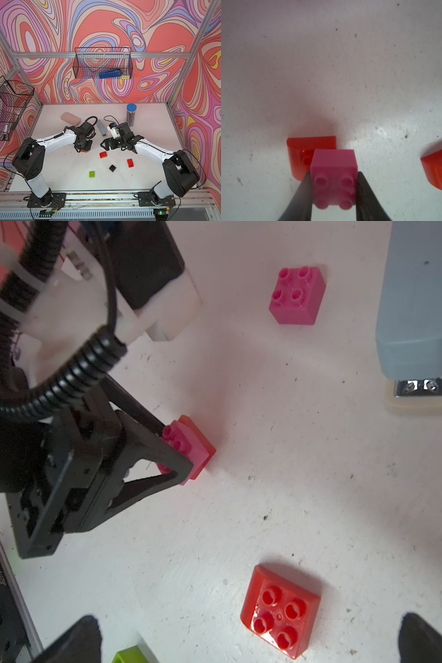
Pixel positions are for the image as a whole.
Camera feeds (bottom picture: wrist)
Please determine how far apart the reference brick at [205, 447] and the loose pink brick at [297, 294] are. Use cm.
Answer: 12.8 cm
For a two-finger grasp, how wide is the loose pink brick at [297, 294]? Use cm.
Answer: 3.6 cm
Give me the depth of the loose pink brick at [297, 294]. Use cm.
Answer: 23.0 cm
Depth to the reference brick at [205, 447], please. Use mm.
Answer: 245 mm
